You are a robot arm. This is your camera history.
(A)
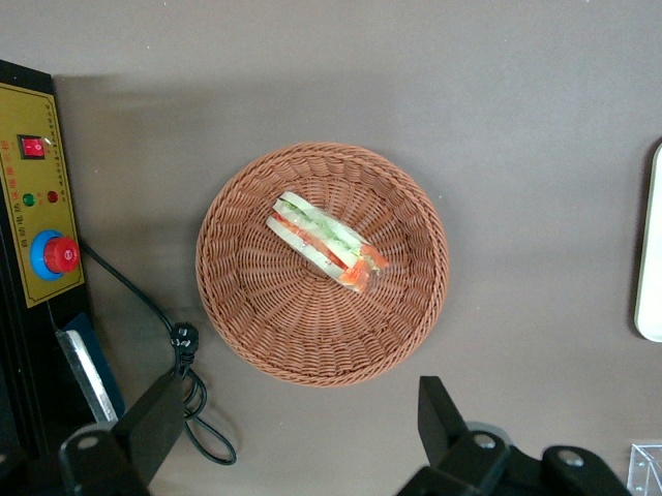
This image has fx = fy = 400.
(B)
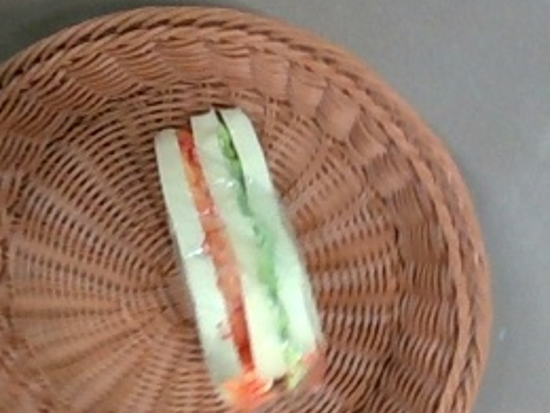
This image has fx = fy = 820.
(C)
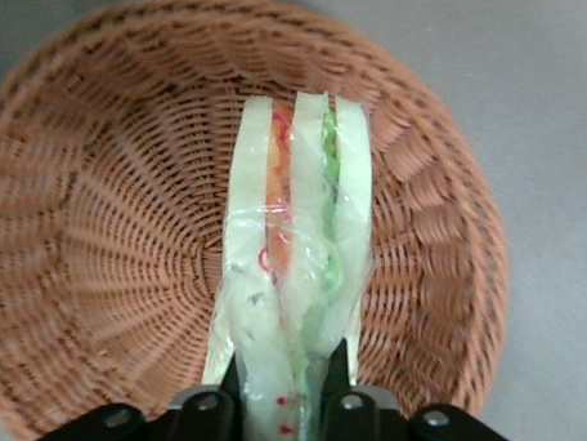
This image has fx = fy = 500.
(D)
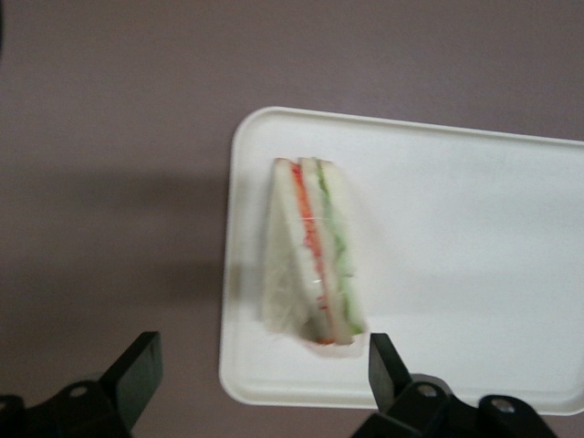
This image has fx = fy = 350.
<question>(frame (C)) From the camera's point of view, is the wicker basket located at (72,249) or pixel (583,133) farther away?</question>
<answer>the wicker basket located at (72,249)</answer>
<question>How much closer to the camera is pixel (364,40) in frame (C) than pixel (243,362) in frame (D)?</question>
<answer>10.8 cm</answer>
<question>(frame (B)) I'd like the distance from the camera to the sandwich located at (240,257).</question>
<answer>35.4 cm</answer>
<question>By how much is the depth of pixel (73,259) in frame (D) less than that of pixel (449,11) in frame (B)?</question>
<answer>11.8 cm</answer>
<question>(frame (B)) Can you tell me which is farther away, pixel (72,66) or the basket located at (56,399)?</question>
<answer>the basket located at (56,399)</answer>
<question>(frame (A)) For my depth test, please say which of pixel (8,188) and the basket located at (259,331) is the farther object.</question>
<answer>the basket located at (259,331)</answer>
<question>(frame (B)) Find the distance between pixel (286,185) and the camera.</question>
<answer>42.8 cm</answer>
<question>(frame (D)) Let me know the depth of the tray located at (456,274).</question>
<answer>33.2 cm</answer>
